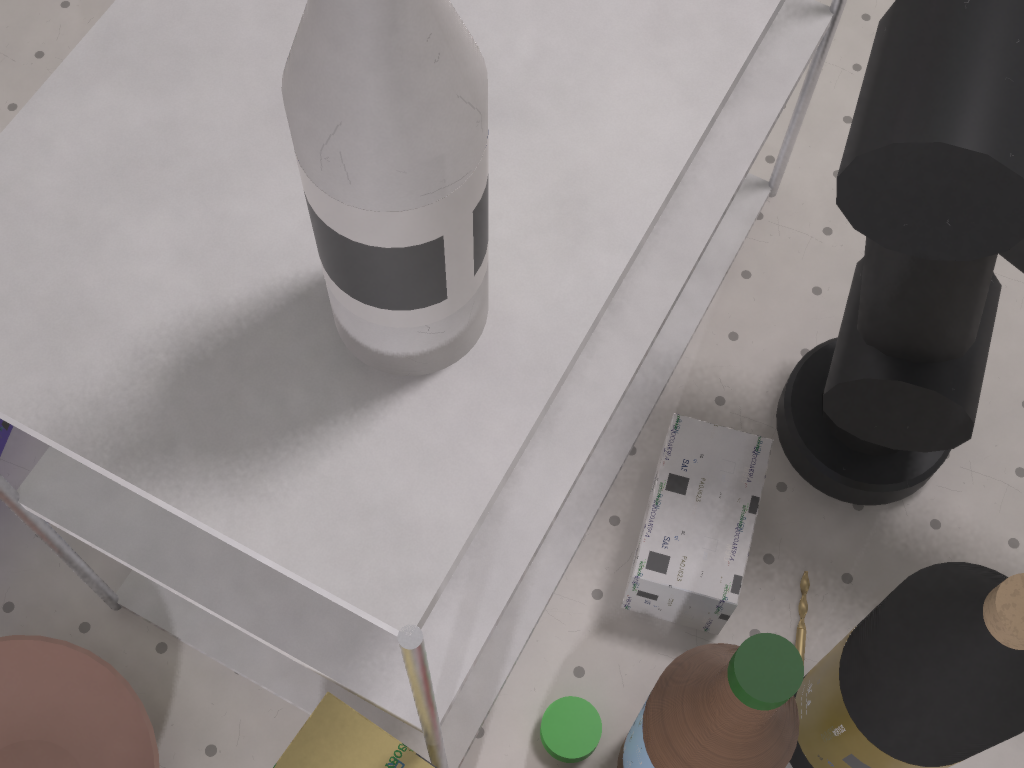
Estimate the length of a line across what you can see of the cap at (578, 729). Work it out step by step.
Actual size: about 3.9 cm
Edges: (540, 729), (601, 729)
Size in pixels = 601 - 540 = 61 px
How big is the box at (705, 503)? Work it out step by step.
Actual size: about 13.3 cm
Edges: (675, 622), (725, 427)
Size in pixels = sqrt((725 - 675)^2 + (622 - 427)^2) = 201 px
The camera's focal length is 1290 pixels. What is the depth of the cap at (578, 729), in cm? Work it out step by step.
Depth = focal length * actual size / size in pixels = 1290 * 3.9 / 61 = 82.5 cm
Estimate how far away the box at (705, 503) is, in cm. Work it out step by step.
Depth = focal length * actual size / size in pixels = 1290 * 13.3 / 201 = 85.4 cm
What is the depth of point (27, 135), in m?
0.532
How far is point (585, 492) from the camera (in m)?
0.891
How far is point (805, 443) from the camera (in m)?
0.884
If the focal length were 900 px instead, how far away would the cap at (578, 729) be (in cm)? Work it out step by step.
Depth = focal length * actual size / size in pixels = 900 * 3.9 / 61 = 57.5 cm
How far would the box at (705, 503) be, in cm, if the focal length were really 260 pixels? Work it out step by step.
Depth = focal length * actual size / size in pixels = 260 * 13.3 / 201 = 17.2 cm
